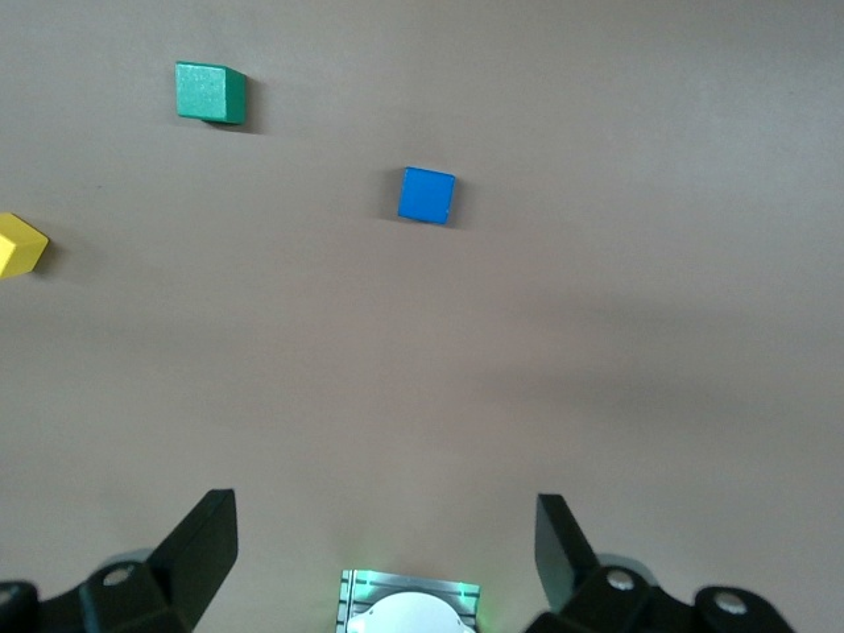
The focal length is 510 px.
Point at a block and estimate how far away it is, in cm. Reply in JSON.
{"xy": [209, 91], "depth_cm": 48.5}
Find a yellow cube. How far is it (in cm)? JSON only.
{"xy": [21, 243], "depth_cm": 54.1}
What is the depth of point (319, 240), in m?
0.578
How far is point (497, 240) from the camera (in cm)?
57.6
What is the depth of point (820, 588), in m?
0.713
